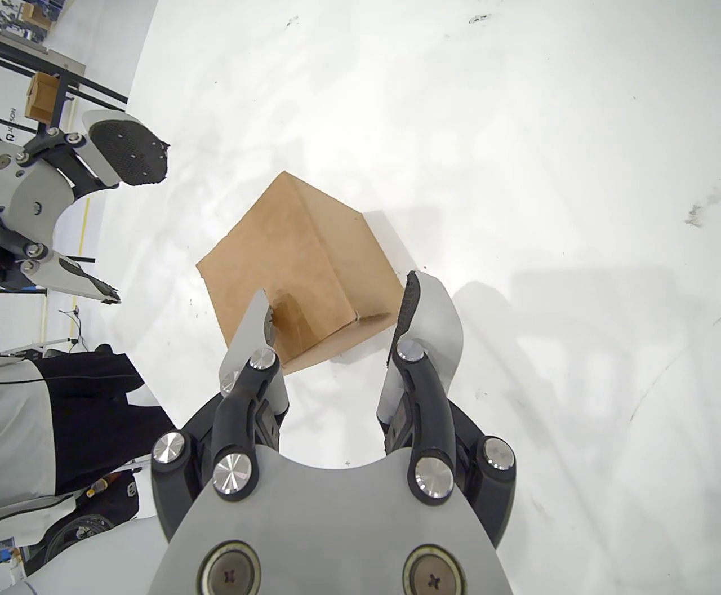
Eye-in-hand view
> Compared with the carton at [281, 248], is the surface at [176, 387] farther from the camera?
Yep
